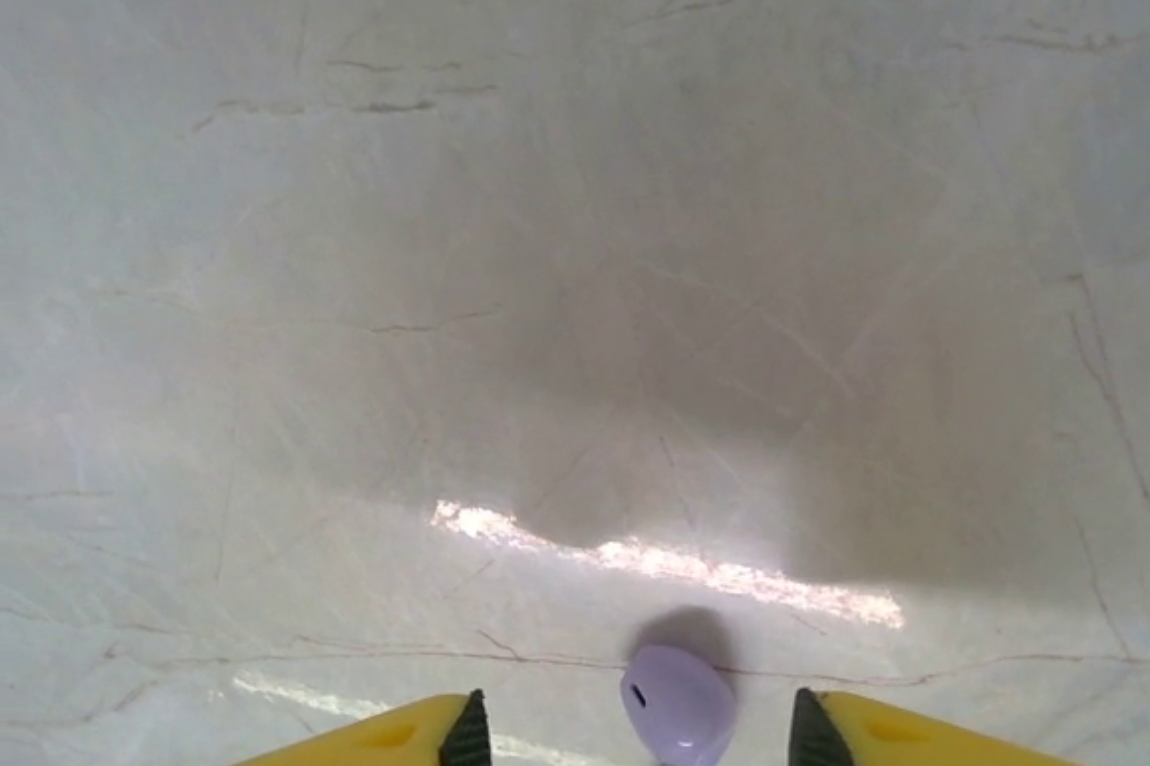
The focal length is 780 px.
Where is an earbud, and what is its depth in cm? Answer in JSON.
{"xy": [682, 709], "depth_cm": 11.1}
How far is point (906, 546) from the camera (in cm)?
10.3
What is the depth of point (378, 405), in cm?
10.8
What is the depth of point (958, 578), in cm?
10.4
